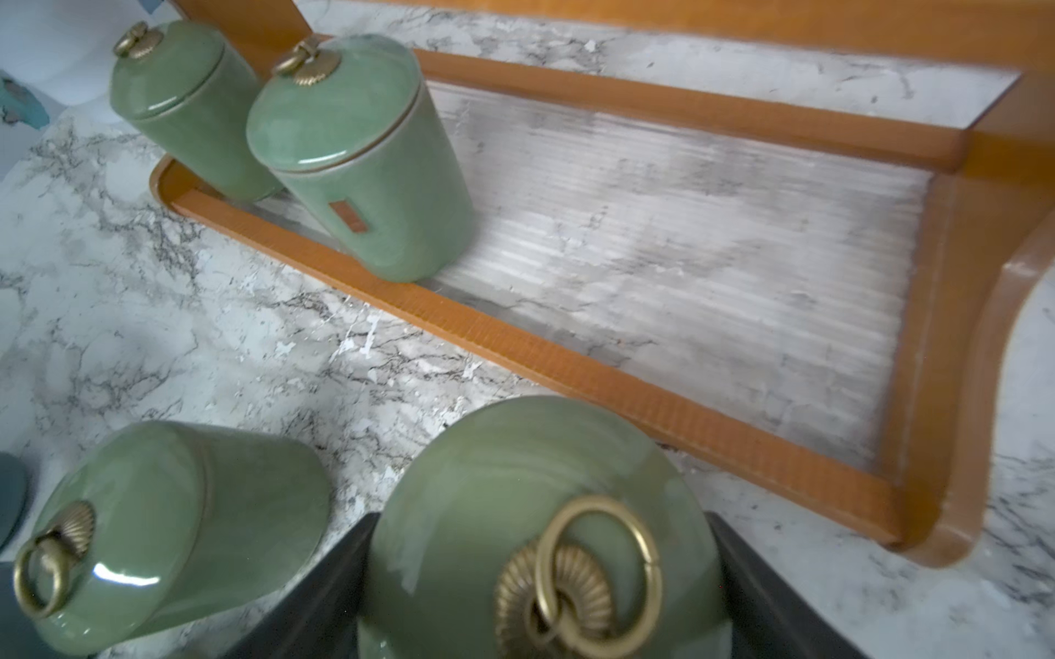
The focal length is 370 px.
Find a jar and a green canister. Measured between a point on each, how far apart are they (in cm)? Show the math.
Jar: at (188, 518), depth ≈ 13.2 cm
Green canister: at (346, 133), depth ≈ 14.4 cm
Gap across the image ≈ 14.3 cm
Depth gap = 14.4 − 13.2 = 1.2 cm
Total distance = √(gap across the image² + depth gap²) = √(14.3² + 1.2²) = 14.4 cm
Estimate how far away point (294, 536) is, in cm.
18.0
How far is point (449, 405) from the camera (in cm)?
21.0
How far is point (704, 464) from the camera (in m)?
0.174
